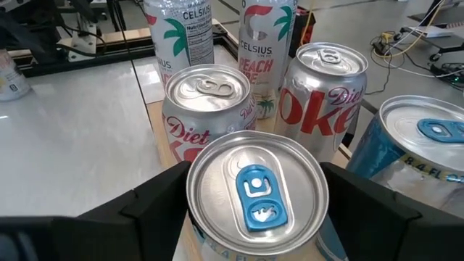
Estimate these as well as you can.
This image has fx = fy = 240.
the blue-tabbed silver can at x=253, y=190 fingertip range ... 2.4 cm
